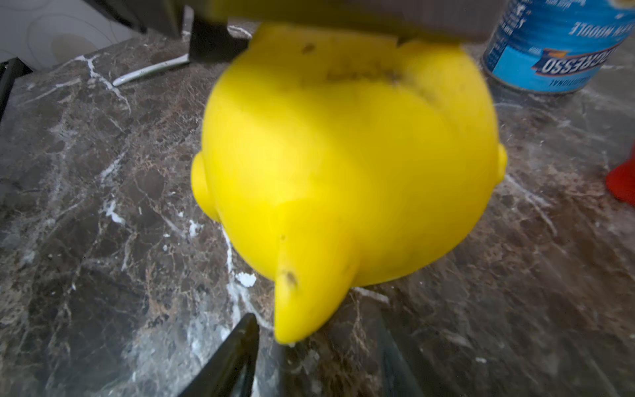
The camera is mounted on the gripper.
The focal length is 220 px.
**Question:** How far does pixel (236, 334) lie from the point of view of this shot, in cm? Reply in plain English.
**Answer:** From the viewpoint of this photo, pixel (236, 334) is 7.8 cm away.

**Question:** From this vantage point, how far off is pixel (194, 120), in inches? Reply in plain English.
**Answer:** Looking through the camera, pixel (194, 120) is about 8.4 in away.

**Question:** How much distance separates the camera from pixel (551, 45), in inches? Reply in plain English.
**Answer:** The estimated depth of pixel (551, 45) from the camera is 6.4 in.

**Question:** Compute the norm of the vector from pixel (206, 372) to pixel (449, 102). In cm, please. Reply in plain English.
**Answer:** Measured in 3D, the distance from pixel (206, 372) to pixel (449, 102) is 9.8 cm.

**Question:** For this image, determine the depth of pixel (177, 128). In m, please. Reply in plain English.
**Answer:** Pixel (177, 128) is at a depth of 0.210 m.

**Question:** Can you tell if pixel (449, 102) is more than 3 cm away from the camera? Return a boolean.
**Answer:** True

